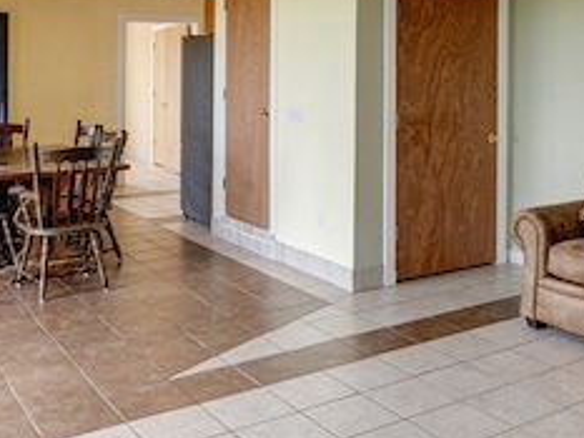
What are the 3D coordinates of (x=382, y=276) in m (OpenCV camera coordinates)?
(0.62, 0.39, 5.54)

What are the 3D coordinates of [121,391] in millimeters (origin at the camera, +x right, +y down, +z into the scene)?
(-738, 757, 3717)

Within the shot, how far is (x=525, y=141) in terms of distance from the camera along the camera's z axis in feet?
19.4

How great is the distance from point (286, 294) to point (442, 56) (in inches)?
76.6

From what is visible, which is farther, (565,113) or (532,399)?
(565,113)

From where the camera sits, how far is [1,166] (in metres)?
5.77

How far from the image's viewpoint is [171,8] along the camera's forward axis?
9.94 meters

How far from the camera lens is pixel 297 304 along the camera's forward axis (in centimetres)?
510

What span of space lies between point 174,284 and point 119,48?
4890 millimetres

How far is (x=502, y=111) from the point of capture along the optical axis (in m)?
5.91

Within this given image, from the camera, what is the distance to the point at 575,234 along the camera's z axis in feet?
14.5

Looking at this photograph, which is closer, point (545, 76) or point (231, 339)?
point (231, 339)

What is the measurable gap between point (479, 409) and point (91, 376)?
177 centimetres

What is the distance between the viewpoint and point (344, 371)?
392 cm

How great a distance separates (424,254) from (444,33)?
5.03 feet

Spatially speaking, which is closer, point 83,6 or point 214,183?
point 214,183

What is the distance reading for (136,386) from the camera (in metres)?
3.78

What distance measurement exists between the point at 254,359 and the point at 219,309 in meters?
0.92

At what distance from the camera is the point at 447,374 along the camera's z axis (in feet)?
12.6

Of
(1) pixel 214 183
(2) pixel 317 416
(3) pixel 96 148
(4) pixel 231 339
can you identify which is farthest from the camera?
(1) pixel 214 183

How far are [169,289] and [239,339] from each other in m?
1.16

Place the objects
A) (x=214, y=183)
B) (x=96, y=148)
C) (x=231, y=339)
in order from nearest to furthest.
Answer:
(x=231, y=339) < (x=96, y=148) < (x=214, y=183)

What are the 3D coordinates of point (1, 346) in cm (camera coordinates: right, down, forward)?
(-147, 65, 435)
